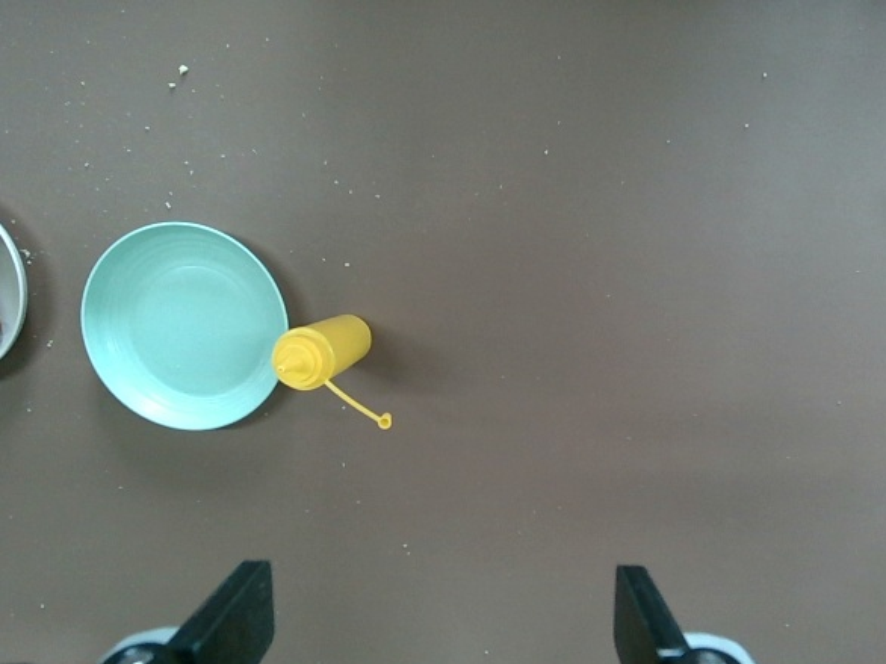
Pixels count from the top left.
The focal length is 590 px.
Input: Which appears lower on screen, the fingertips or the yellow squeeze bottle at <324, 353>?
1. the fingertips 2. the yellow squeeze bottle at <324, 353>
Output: 1.
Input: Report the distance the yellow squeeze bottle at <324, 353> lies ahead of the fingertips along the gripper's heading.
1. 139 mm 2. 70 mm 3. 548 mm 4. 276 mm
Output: 4.
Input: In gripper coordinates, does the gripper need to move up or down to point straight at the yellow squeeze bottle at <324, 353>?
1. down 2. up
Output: 2.
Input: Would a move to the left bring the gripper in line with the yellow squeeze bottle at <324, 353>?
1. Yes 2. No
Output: 1.
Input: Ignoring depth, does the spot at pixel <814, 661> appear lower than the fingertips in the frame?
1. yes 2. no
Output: 1.
